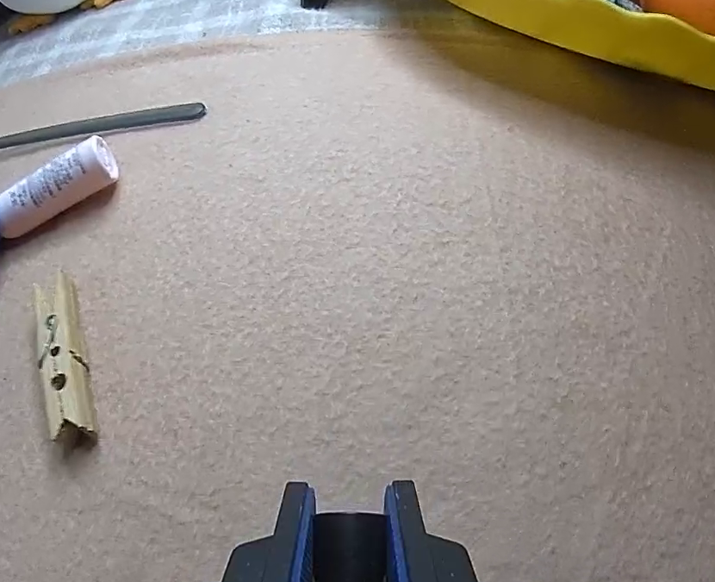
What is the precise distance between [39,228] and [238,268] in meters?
0.09

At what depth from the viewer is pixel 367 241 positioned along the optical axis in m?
0.17

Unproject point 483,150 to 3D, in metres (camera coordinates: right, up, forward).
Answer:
(0.046, 0.053, 0.189)

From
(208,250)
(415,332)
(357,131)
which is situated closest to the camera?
(415,332)

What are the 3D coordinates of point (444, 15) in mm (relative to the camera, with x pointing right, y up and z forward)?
(44, 142, 245)

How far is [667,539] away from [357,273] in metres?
0.12

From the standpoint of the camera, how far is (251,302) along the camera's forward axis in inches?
6.34

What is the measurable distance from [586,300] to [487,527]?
7.6 cm

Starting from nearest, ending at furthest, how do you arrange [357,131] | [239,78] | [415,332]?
[415,332] → [357,131] → [239,78]

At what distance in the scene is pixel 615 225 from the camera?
169 mm

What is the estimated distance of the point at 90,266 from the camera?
17.4 cm

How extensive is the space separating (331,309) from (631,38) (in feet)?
0.50

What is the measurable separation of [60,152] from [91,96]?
40 millimetres

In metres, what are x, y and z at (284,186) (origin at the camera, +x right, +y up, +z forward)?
(-0.025, 0.037, 0.185)

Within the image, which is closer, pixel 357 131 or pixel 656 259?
pixel 656 259

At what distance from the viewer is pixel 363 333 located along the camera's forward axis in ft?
0.50

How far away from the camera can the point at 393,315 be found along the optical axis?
0.510 ft

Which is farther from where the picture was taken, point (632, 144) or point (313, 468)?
point (632, 144)

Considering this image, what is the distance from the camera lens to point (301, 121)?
8.02 inches

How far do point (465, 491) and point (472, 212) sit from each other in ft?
0.30

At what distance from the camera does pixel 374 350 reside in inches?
5.91

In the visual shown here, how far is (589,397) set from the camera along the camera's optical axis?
13.8cm

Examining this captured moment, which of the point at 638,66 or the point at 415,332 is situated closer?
the point at 415,332
